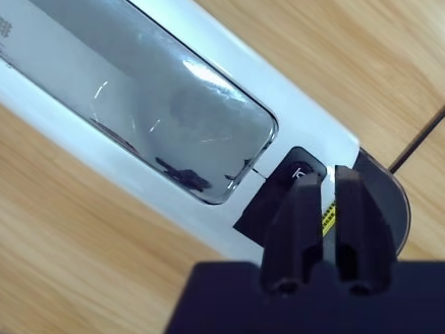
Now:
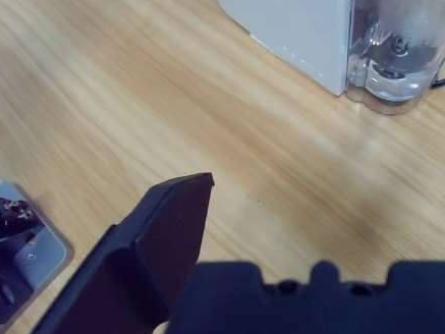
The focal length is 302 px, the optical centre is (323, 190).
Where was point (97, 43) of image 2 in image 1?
out of view
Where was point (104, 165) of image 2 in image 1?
[49, 303]
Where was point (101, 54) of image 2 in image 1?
[4, 183]
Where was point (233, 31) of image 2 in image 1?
hidden
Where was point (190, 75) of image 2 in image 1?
[112, 208]
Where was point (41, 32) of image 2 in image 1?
out of view
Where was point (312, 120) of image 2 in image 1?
hidden
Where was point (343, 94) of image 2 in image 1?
hidden
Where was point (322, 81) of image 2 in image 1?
hidden
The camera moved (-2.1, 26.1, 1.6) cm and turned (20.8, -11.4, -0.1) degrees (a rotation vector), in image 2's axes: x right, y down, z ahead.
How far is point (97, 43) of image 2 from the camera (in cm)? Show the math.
In image 1: out of view, so can't triangulate
Depth by eye: about 33.3 cm
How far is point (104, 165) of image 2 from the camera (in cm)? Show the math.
In image 1: (49, 303)
Lens distortion: too large to triangulate
Depth by eye: about 29.1 cm
